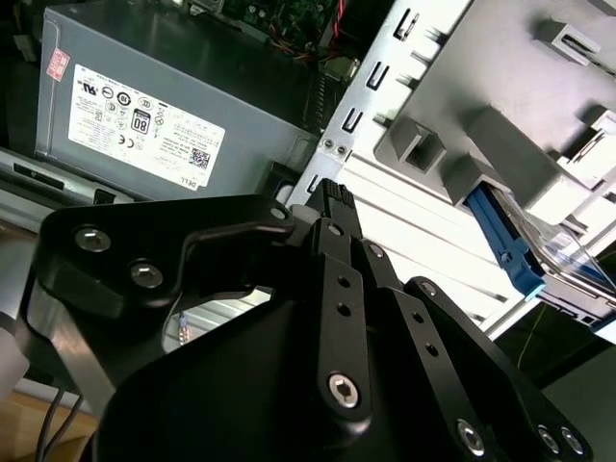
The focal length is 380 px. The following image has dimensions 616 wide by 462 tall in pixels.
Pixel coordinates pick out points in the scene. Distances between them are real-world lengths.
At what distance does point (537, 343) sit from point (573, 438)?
1.885 meters

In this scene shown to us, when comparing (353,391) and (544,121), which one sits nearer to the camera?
(353,391)

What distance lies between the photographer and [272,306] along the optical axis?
0.088 m

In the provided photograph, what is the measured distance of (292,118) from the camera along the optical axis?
20.0 cm

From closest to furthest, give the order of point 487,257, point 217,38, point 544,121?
point 217,38, point 544,121, point 487,257

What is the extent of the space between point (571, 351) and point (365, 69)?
78.21 inches

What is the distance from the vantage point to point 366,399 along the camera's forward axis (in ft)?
0.211

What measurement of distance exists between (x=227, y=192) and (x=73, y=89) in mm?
91

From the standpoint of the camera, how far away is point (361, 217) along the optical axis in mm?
408

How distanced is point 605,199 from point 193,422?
45.8 cm

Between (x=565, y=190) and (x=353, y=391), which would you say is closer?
(x=353, y=391)

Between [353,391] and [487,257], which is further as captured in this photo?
[487,257]

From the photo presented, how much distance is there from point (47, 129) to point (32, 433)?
3.504ft

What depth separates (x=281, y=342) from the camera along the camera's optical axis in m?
0.079

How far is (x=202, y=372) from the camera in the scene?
0.064m

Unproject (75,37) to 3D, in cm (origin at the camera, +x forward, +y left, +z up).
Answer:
(17.5, 10.8, 9.0)

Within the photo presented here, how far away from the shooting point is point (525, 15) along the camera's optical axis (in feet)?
0.959

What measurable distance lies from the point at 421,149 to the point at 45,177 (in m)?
0.282

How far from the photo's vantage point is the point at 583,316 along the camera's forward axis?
0.852ft

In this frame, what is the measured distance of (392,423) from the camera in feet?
0.233

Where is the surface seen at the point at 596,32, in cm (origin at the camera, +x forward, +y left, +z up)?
(29.1, -22.3, 15.2)

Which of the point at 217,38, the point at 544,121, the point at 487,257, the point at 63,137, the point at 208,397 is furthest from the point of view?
the point at 487,257

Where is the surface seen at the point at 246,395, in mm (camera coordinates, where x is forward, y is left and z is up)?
(64, 10, -28)
